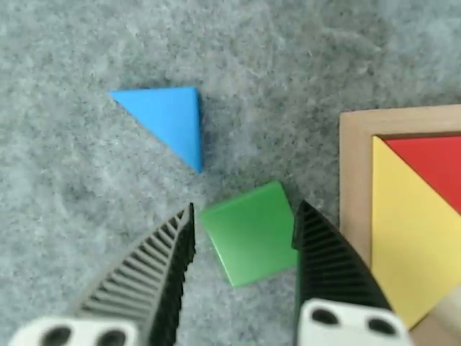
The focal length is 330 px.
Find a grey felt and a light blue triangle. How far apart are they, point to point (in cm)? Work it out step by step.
Grey felt: at (73, 43), depth ~ 11.9 cm
Light blue triangle: at (169, 119), depth ~ 11.7 cm
Offset across the image ~ 4.5 cm
Depth offset = 11.9 - 11.7 = 0.2 cm
Total distance = sqrt(offset across the image**2 + depth offset**2) = sqrt(4.5**2 + 0.2**2) = 4.5 cm
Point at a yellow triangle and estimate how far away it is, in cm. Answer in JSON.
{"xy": [410, 238], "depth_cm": 11.8}
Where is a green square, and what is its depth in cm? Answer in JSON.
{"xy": [253, 241], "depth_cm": 12.3}
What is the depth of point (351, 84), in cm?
11.6
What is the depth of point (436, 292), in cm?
12.3
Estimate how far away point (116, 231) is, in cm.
13.6
